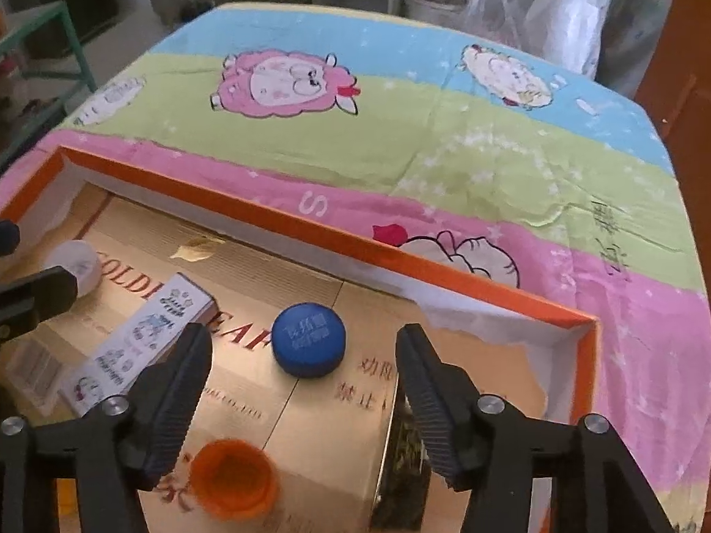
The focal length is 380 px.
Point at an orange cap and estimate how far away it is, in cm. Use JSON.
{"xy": [231, 479], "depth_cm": 11.0}
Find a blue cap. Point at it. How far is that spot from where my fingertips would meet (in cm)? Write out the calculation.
Where the fingertips would meet: pixel (310, 336), depth: about 12.9 cm
Blue cap: pixel (309, 338), depth: about 13.8 cm
Ahead = object depth - fingertip depth = 13.8 - 12.9 = 0.9 cm
Right of the fingertips: about 0.0 cm
Down from the fingertips: about 0.3 cm
Distance = sqrt(ahead^2 + right^2 + down^2) = sqrt(0.9^2 + 0.0^2 + 0.3^2) = 0.9 cm
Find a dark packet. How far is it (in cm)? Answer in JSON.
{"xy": [403, 460], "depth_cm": 10.2}
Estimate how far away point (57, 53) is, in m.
1.792
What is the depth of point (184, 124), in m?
0.250
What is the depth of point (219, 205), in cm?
16.6
